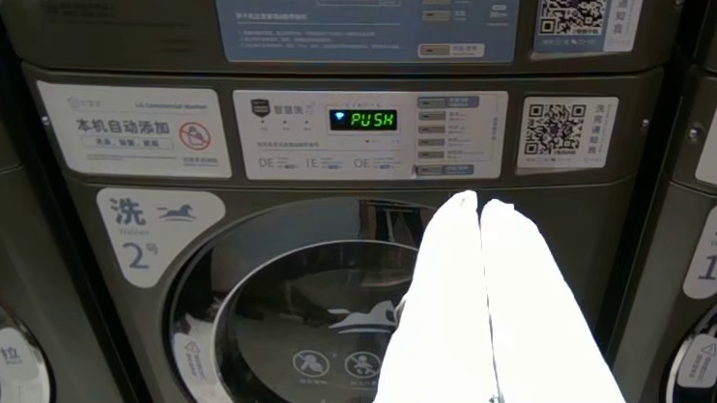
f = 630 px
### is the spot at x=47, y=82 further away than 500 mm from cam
yes

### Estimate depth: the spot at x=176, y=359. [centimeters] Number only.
89.4

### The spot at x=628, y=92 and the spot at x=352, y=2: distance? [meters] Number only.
0.297

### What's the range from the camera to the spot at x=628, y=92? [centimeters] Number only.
64.7

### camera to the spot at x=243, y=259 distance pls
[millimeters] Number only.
794

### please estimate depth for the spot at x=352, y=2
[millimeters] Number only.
600

